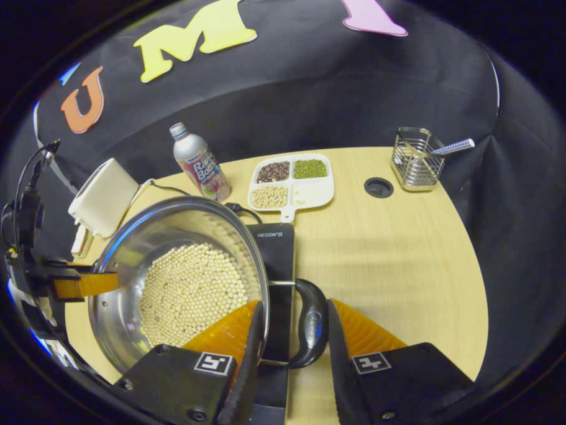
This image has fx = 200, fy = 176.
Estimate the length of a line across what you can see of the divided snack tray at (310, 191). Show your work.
Actual size ~ 16.3 cm
Opposite edges: (249, 193), (333, 184)
Size in pixels = sqrt((333 - 249)**2 + (193 - 184)**2) = 84 px
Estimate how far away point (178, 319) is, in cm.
19.2
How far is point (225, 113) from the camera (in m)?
0.44
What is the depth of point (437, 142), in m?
0.24
